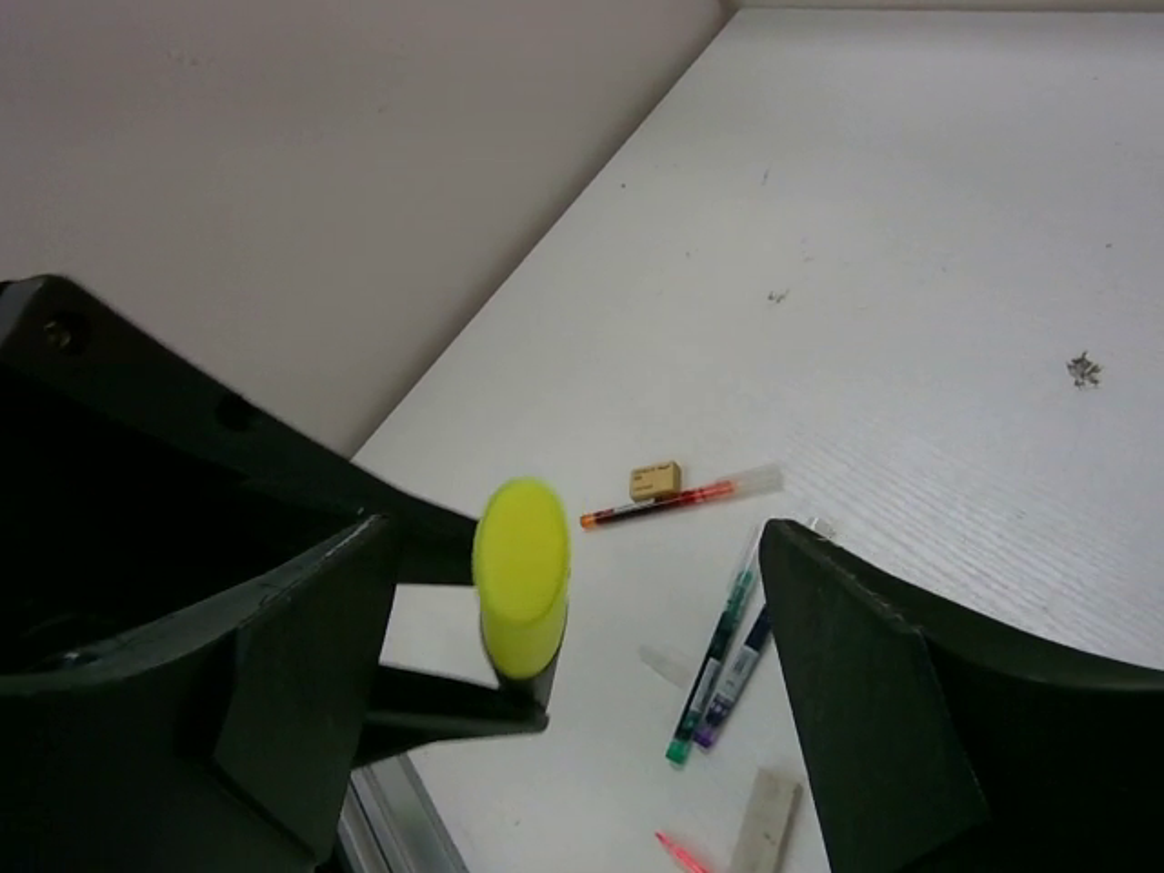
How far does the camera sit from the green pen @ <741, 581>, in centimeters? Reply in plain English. From the viewpoint of this photo, the green pen @ <741, 581> is 41.3cm away.
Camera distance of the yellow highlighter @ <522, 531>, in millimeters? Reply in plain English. Along the camera's viewing axis, the yellow highlighter @ <522, 531> is 116mm out.
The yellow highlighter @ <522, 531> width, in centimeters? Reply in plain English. To grasp the yellow highlighter @ <522, 531>, the gripper must open about 1.4cm.
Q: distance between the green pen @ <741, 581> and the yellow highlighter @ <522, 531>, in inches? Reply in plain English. The segment joining the green pen @ <741, 581> and the yellow highlighter @ <522, 531> has a length of 12.7in.
